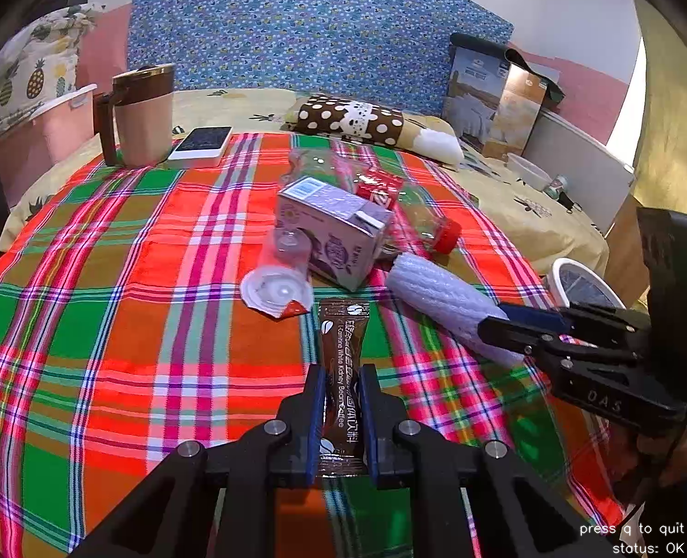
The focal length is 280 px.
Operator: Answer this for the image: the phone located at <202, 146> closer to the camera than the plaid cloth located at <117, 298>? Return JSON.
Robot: {"estimate": false}
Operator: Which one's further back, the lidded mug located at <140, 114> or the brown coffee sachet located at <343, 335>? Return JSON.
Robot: {"estimate": "lidded mug"}
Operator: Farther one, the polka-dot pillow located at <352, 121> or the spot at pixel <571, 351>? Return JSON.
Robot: {"estimate": "polka-dot pillow located at <352, 121>"}
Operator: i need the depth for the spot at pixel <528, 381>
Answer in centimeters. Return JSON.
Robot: {"estimate_cm": 16.2}
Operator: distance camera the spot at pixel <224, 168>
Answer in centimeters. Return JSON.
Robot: {"estimate_cm": 28.8}
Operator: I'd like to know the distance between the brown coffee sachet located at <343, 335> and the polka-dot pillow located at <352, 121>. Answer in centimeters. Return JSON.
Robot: {"estimate_cm": 69.2}
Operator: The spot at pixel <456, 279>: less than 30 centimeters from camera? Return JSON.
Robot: {"estimate": true}
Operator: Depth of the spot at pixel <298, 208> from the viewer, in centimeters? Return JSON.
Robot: {"estimate_cm": 17.3}
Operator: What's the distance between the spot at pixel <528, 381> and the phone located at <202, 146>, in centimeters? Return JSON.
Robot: {"estimate_cm": 42.7}
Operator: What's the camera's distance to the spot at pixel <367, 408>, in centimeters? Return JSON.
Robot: {"estimate_cm": 8.7}
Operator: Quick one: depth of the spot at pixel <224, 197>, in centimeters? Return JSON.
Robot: {"estimate_cm": 24.3}
